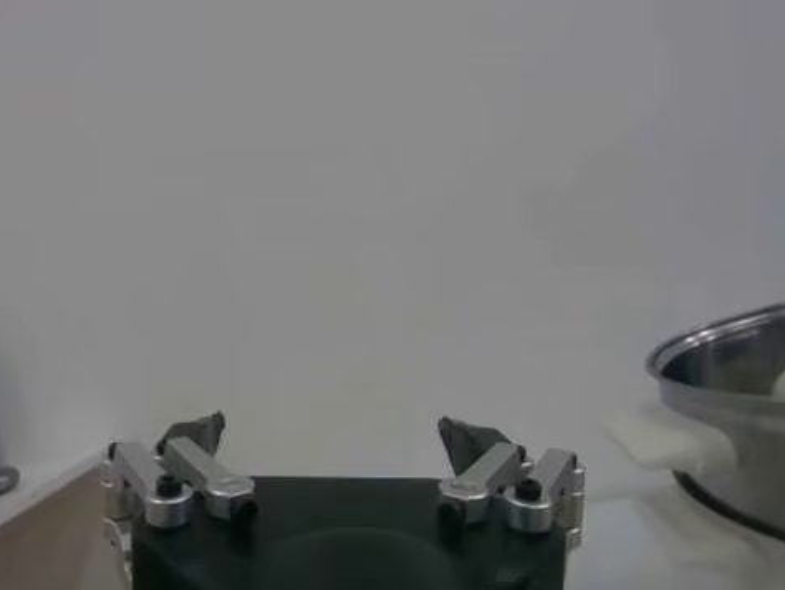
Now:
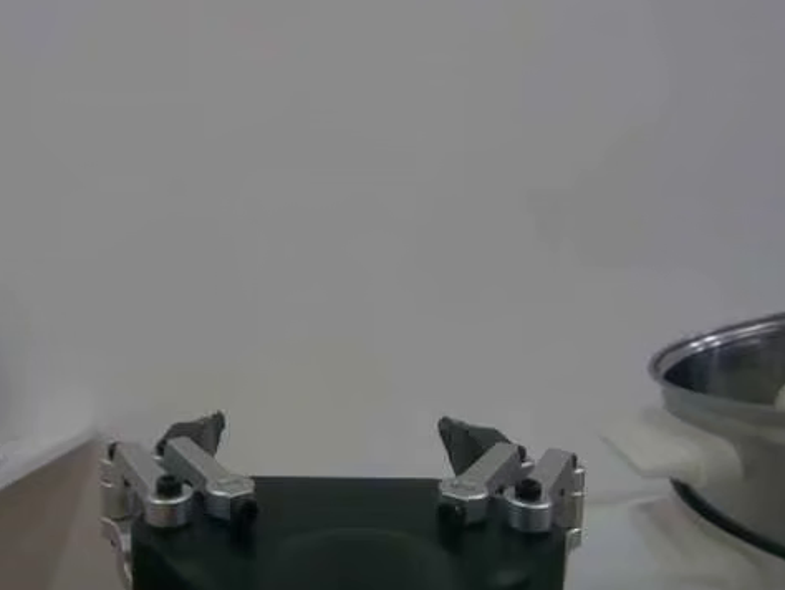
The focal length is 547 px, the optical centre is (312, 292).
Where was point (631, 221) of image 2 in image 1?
[626, 221]
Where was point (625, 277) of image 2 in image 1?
[623, 276]
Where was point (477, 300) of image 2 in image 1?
[480, 306]
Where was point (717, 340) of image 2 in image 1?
[712, 334]
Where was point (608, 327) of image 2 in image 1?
[609, 326]
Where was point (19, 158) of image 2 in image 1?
[28, 188]
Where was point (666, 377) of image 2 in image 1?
[663, 372]
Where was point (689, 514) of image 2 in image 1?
[693, 504]
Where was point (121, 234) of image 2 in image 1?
[130, 257]
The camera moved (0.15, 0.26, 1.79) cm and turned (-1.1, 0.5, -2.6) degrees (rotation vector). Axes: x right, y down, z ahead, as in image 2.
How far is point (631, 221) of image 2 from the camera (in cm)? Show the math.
Match in image 1: (626, 221)
Lens distortion: small
Corrected for the turn = (626, 221) rotated by (1.1, -0.5, 2.6) degrees = (624, 225)
Disparity in x = 624 - 631 = -7 px, too small to triangulate
Estimated depth: about 60.7 cm
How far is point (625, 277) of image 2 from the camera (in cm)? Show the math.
Match in image 1: (623, 276)
Lens distortion: small
Corrected for the turn = (623, 276) rotated by (1.1, -0.5, 2.6) degrees = (618, 280)
Disparity in x = 618 - 625 = -7 px, too small to triangulate
Estimated depth: about 61.2 cm
